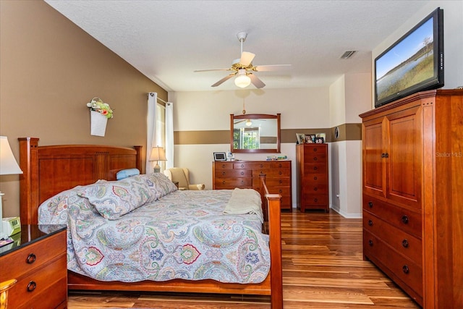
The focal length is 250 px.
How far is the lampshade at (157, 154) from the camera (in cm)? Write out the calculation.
Edge pixels: (149, 159), (166, 159)
Actual span ≈ 31.0 cm
Span in the image = 166 − 149 = 17 px
Distance = focal length × actual span ÷ span in the image = 250 × 31.0 ÷ 17 = 455.9 cm
